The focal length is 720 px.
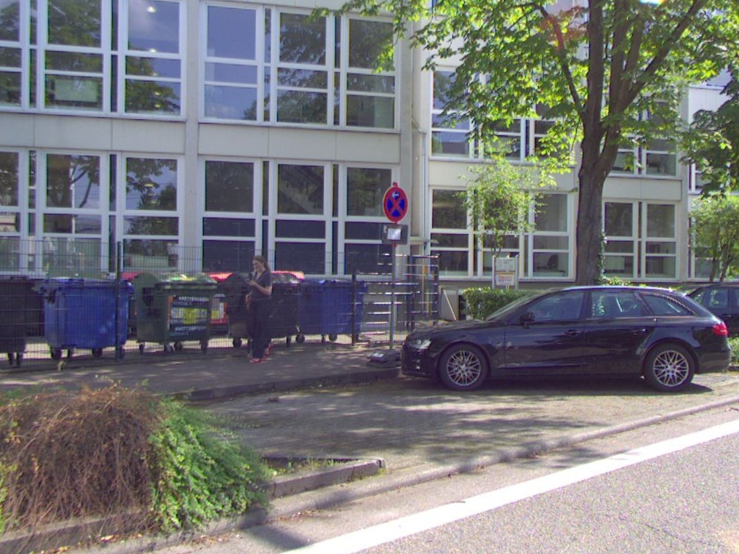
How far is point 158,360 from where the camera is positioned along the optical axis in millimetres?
11824

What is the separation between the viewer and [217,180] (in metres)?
21.9

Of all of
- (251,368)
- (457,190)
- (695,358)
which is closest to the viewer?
(695,358)

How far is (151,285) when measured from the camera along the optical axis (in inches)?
485

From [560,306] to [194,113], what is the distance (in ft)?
33.5

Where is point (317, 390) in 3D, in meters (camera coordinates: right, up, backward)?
(-0.74, -1.54, -10.26)

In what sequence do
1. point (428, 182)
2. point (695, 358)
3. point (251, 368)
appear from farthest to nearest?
point (428, 182), point (251, 368), point (695, 358)

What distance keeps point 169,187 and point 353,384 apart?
11.7m

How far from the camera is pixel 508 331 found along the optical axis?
33.2 feet

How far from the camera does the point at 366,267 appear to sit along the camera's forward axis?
14964 millimetres

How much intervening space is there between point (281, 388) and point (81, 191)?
1377 cm

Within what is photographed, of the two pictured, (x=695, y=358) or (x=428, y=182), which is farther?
(x=428, y=182)

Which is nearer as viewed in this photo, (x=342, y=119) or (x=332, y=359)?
(x=332, y=359)

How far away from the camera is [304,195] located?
802 inches

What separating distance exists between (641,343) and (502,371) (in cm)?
189

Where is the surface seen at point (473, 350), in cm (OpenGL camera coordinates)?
(143, -98, -1012)

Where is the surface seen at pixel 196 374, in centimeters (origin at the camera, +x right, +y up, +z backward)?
(-260, -139, -1070)

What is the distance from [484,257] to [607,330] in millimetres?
13695

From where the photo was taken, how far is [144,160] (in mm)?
18647

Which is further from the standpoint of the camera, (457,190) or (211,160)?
(457,190)

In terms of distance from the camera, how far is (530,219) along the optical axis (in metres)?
24.0

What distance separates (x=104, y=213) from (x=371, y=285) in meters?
6.77

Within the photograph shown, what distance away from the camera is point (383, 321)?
1896cm
